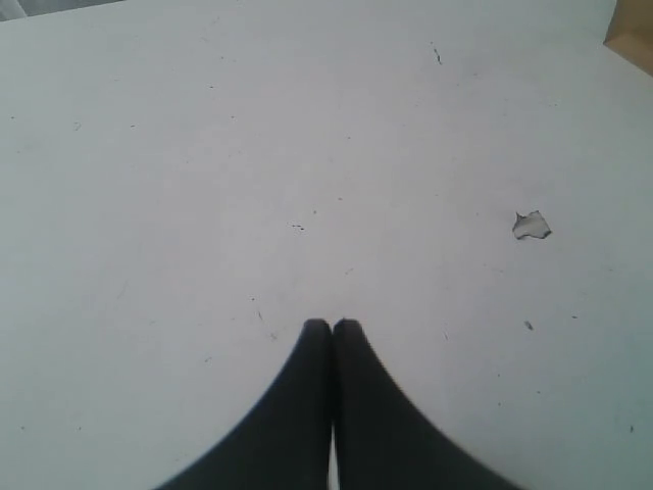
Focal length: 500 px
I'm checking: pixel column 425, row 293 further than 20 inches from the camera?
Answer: No
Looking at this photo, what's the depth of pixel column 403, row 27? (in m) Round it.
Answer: 0.49 meters
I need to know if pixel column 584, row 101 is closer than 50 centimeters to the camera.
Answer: Yes
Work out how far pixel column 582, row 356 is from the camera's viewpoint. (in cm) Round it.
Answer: 24 centimeters
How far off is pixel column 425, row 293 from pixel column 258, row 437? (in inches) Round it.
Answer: 8 inches
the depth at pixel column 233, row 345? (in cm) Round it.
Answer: 27 centimeters
